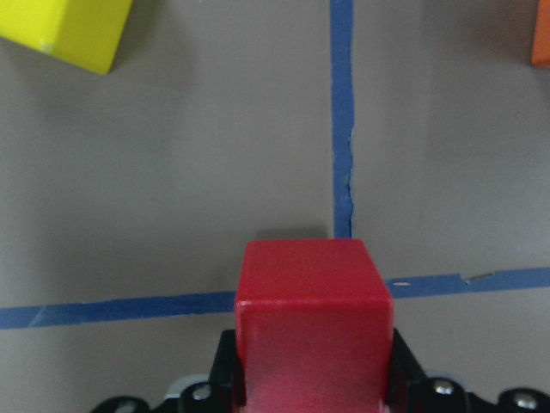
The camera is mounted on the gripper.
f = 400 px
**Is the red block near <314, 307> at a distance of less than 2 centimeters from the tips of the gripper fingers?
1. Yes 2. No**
2

